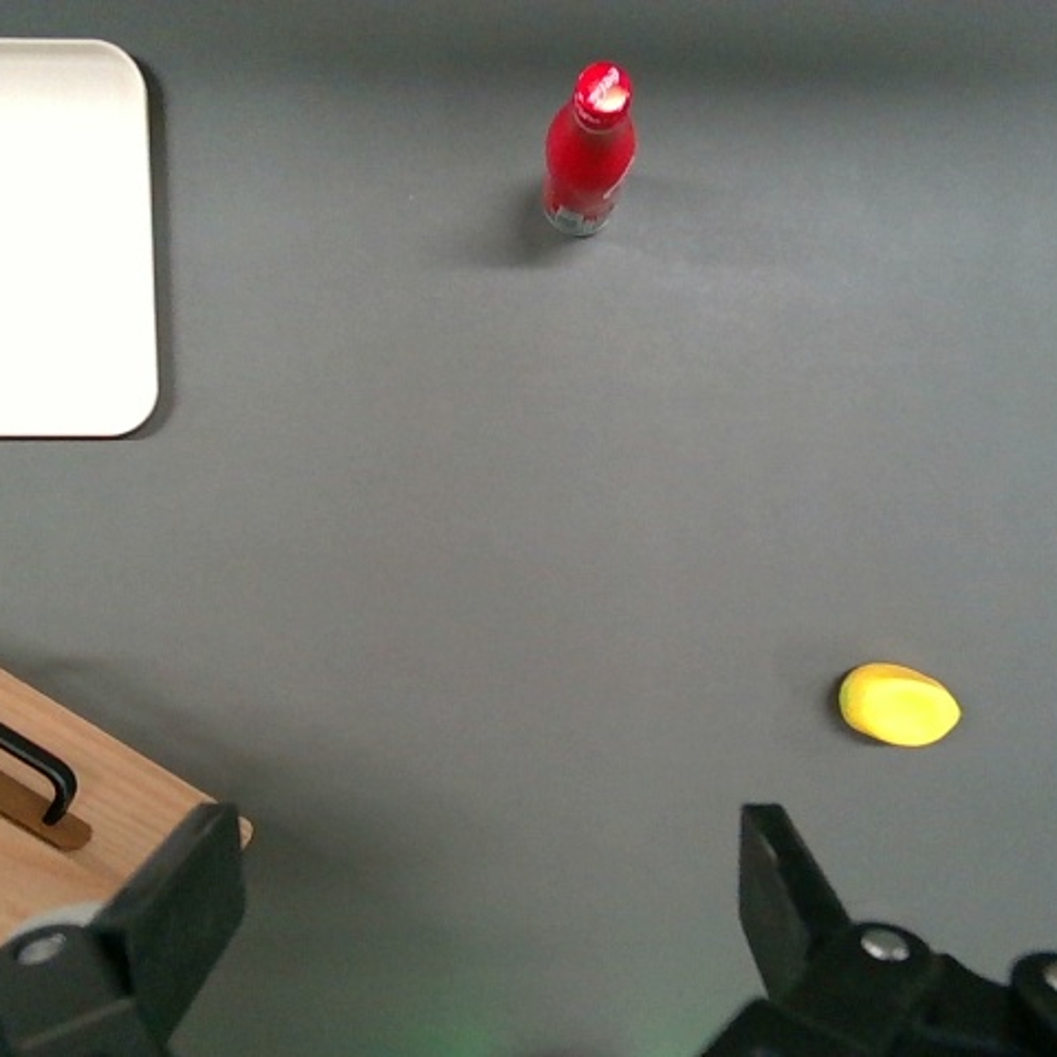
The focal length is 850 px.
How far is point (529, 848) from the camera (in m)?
0.648
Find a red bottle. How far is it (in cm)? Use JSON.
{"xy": [591, 148], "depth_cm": 46.3}
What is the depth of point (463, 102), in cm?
59.5
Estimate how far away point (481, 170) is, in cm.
59.9
